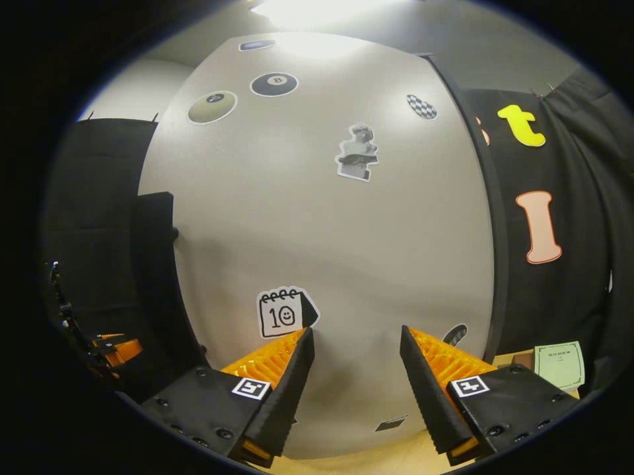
Which lies at a shorter distance from the camera: pixel x=522, y=260 or pixel x=429, y=227?
Pixel x=429, y=227

Quick one: depth of pixel x=512, y=256 (millimeters)? Roughly is fine.
About 497 mm

From this vantage point, how far off is pixel x=421, y=140 (millimeters)? Roughly is fine.
About 168 mm

Which lies at the greater depth: pixel x=452, y=368 or pixel x=523, y=195?
Pixel x=523, y=195

How far is pixel x=426, y=202 from where the picture was taken (millimeters)? Roughly is fine.
About 167 mm

Measure pixel x=523, y=195 to pixel x=429, y=227, straight line. Use millimeters. Roughly is fine.
About 721 mm

